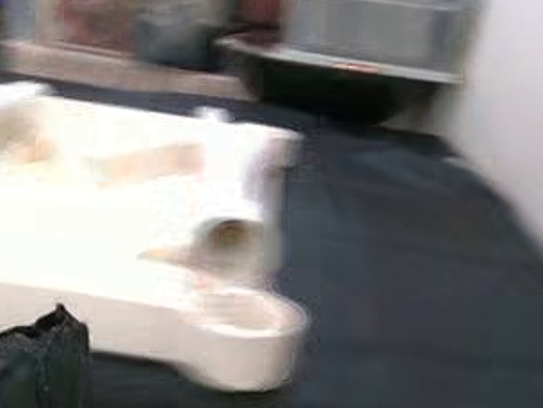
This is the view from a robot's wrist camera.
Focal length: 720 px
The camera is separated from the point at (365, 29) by 1135 mm.
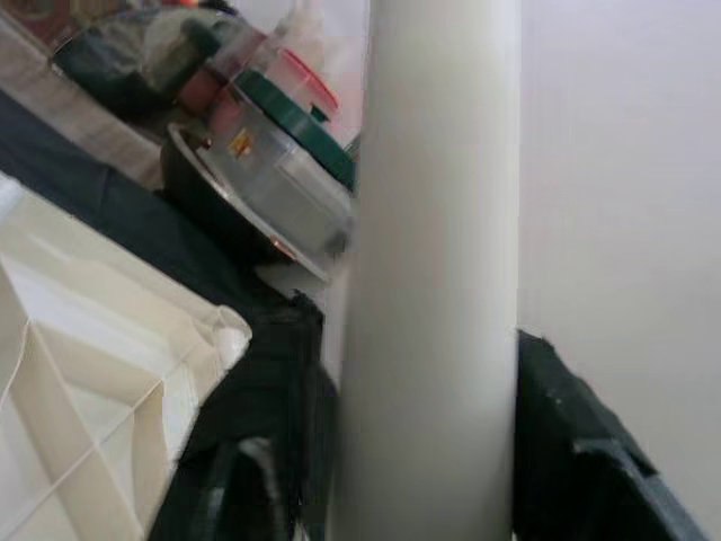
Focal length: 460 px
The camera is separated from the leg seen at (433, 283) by 69 mm.
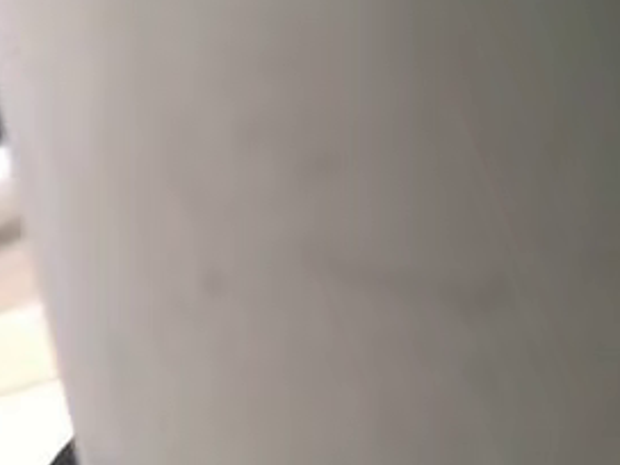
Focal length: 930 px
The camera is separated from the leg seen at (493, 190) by 45 mm.
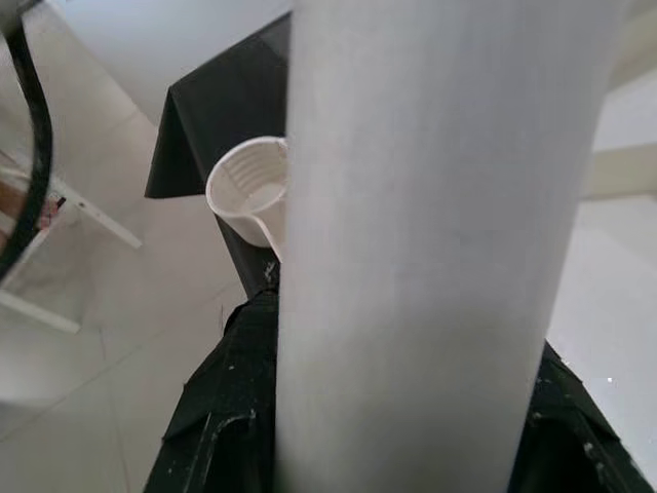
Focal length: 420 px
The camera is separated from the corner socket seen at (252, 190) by 336 mm.
